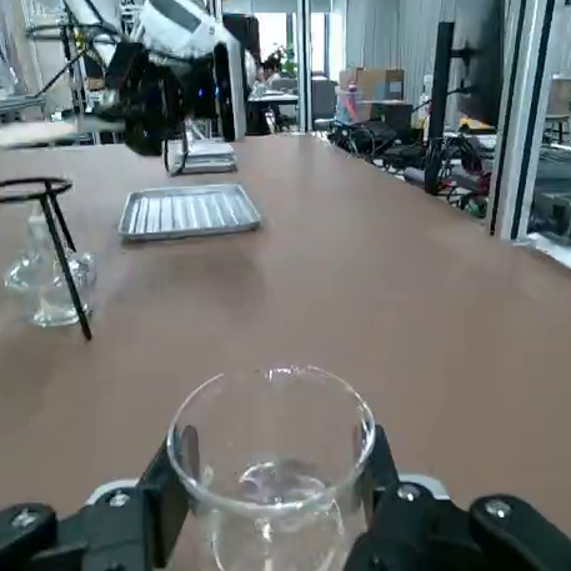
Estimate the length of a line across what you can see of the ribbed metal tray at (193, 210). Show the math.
True size ≈ 20.1 cm
Opposite edges: (121, 216), (252, 206)
Size in the image = √((252 − 121)² + (216 − 206)²) = 131 px
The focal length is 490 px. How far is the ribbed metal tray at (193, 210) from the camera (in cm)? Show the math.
Depth = focal length × true size / size in the image = 490 × 20.1 / 131 = 75.2 cm
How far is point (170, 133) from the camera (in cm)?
50.5
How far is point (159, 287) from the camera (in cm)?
51.6
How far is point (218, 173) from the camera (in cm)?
108.4
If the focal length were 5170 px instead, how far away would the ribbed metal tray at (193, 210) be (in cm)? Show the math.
Depth = focal length × true size / size in the image = 5170 × 20.1 / 131 = 793.3 cm
